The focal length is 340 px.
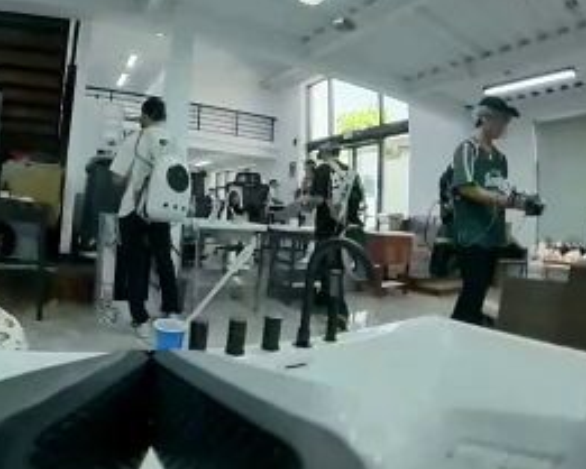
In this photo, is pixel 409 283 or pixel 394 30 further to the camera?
pixel 409 283

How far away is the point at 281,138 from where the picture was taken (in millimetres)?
5924

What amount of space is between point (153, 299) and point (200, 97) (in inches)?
147.54

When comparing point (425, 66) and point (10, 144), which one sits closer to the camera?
point (10, 144)

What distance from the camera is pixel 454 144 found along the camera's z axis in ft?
18.769

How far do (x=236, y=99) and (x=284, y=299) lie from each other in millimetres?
3480

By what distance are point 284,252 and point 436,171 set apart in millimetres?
3633

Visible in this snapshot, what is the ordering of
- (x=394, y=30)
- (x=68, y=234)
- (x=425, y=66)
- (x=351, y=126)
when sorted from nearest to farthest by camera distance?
(x=68, y=234) < (x=394, y=30) < (x=425, y=66) < (x=351, y=126)

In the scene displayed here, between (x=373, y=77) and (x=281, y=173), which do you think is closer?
(x=373, y=77)

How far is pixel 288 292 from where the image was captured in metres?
3.569

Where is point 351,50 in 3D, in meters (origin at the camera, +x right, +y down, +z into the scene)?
(0.813, -2.101, 3.883)

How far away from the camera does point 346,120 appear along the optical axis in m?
6.181

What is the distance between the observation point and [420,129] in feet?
19.951

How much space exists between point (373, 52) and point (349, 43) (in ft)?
1.357

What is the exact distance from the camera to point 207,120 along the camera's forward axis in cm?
517.1

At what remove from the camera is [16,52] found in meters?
2.342

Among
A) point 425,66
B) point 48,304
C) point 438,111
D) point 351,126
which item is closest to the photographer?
point 48,304

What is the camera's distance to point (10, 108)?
273.9 centimetres

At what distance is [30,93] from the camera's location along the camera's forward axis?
2.747 m

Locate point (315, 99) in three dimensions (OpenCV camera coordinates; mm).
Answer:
(504, -2369, 6083)

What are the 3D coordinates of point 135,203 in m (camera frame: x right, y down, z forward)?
(-1.062, -0.201, 2.174)

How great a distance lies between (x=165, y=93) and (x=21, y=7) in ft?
5.183

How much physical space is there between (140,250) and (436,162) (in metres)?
5.248
